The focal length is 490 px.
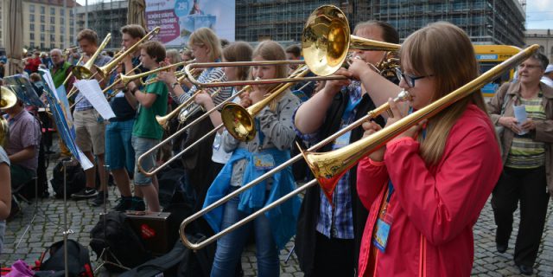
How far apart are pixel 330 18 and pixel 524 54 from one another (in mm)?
876

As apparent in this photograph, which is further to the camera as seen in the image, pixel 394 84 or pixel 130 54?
pixel 130 54

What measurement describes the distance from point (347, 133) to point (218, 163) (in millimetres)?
1737

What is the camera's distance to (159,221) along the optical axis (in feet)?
13.3

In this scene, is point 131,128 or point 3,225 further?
point 131,128

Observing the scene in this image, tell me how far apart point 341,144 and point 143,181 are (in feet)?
9.28

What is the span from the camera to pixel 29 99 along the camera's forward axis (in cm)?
445

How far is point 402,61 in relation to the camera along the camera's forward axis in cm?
170

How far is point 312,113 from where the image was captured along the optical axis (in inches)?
93.0

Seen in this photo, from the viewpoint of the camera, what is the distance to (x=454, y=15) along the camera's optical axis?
45844mm

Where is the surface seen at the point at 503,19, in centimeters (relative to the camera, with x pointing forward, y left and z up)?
(5578, -2594, 1359)

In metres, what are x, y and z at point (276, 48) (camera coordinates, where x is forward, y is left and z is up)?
(2.98, 0.00, 0.55)

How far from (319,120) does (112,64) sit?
3.40 meters

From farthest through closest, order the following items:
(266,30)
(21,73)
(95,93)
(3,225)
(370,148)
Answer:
(266,30)
(21,73)
(95,93)
(3,225)
(370,148)

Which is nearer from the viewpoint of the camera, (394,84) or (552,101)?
(394,84)

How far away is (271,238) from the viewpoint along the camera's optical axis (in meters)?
2.87

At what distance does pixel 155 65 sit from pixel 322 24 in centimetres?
292

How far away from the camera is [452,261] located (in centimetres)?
159

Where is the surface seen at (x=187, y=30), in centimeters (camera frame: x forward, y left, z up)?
(4259, 781, 940)

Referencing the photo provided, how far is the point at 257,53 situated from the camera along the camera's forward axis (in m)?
2.99

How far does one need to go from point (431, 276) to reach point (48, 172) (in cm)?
744

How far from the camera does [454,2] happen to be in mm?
45531

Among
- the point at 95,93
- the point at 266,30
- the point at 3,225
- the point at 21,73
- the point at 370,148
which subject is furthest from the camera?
the point at 266,30
